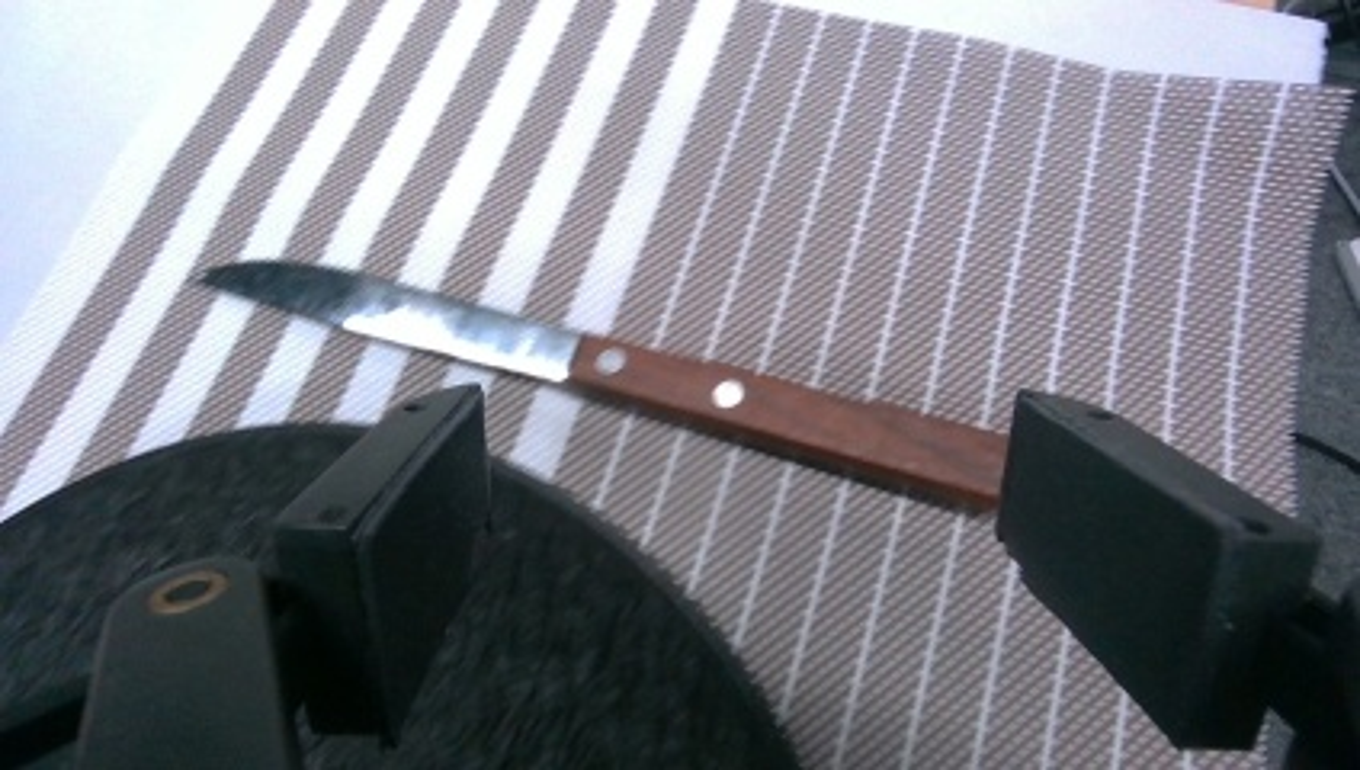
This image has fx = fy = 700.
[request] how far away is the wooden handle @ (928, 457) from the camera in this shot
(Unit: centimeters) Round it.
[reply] Approx. 15 centimeters
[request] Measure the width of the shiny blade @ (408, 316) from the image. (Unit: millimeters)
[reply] Approx. 14 millimeters
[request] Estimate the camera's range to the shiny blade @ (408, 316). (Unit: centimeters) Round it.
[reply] Approx. 17 centimeters
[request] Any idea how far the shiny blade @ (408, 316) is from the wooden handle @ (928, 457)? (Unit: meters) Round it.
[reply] Approx. 0.13 meters
